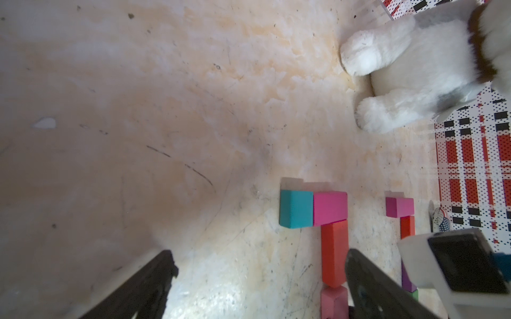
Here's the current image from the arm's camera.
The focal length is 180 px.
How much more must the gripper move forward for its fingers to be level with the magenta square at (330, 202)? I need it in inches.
3.2in

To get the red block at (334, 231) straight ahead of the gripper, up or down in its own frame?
Down

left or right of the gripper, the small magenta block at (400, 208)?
Right

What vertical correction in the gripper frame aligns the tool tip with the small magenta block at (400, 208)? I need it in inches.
Down by 4.5in

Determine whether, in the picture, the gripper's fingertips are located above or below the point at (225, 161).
Below

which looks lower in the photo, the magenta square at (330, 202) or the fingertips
The fingertips

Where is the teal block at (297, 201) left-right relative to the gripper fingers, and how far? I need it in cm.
Right by 3.4cm

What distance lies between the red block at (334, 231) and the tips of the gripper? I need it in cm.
12.1cm

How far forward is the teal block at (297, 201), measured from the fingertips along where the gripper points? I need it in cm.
6.0cm

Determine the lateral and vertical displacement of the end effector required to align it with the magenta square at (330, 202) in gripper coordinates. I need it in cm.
Right by 7.5cm, then down by 3.2cm

